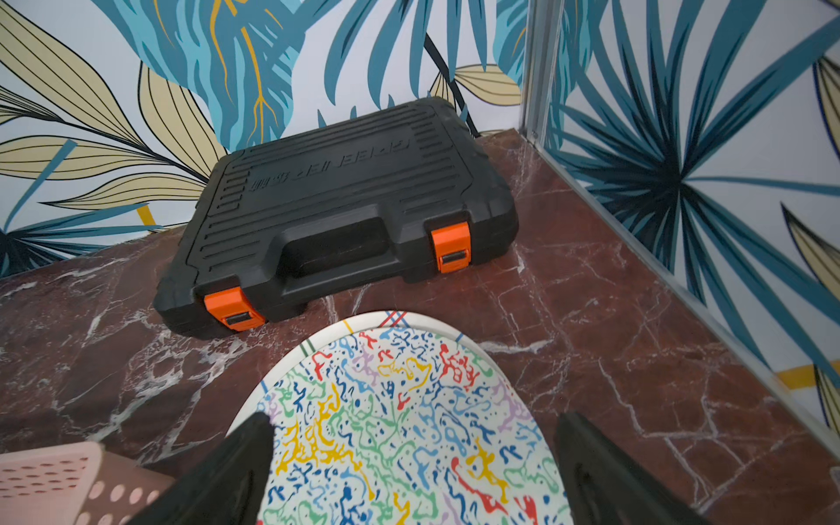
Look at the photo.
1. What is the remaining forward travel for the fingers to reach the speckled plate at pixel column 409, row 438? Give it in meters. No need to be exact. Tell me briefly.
0.08 meters in the pointing direction.
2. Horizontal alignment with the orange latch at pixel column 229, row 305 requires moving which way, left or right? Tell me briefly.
I'm going with left.
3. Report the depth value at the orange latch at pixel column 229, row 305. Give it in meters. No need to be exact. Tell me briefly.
It's roughly 0.29 meters from the lens.
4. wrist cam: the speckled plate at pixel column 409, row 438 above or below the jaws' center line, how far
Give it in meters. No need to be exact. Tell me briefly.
Shift 0.13 meters down to line up.
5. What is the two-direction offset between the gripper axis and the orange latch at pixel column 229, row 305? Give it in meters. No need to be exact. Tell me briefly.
Shift 0.18 meters left and 0.08 meters down.
